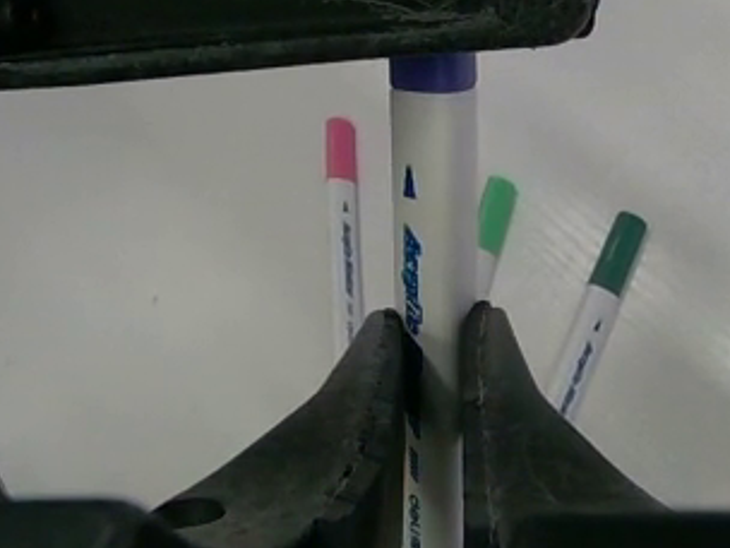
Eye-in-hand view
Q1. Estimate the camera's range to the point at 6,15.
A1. Roughly 0.122 m from the viewpoint.

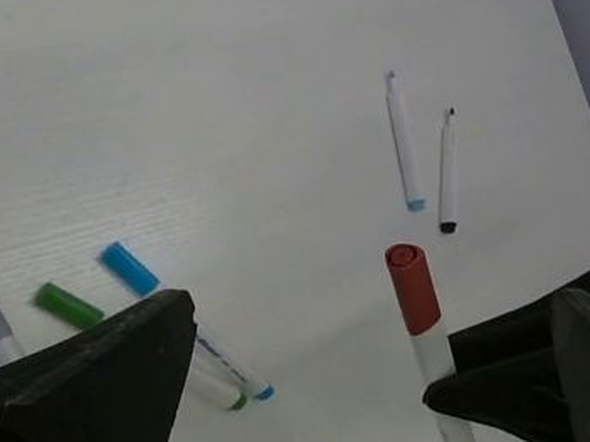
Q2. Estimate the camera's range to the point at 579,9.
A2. Roughly 0.726 m from the viewpoint.

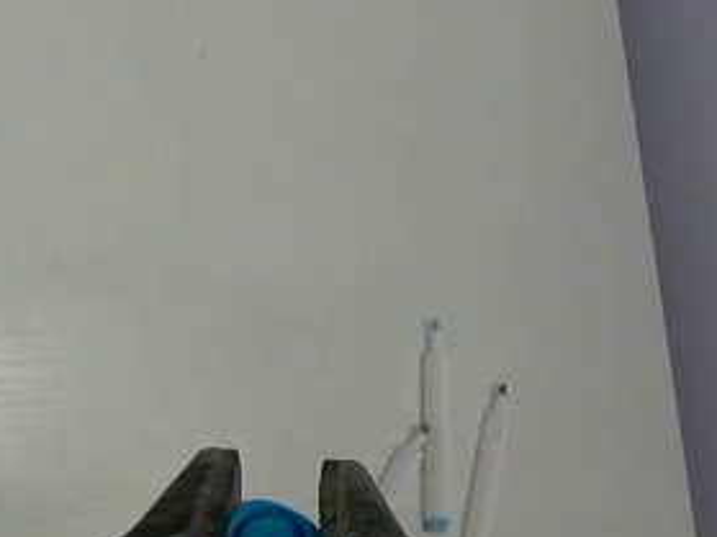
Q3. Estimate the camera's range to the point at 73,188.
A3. Roughly 0.381 m from the viewpoint.

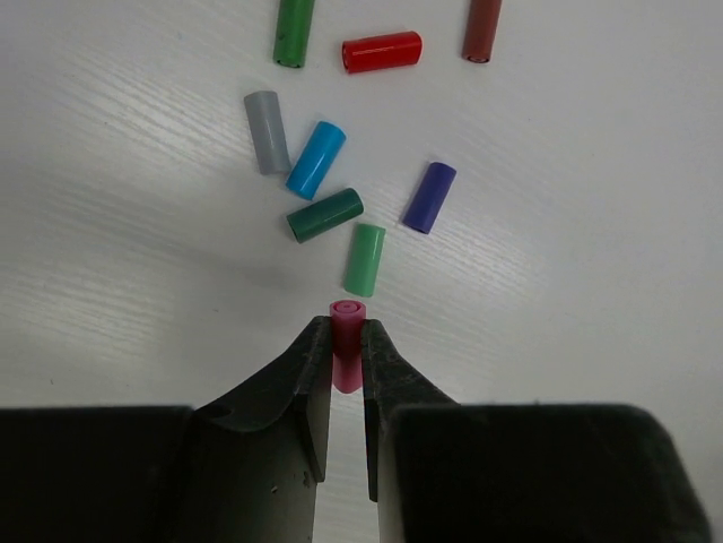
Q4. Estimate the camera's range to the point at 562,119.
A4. Roughly 0.208 m from the viewpoint.

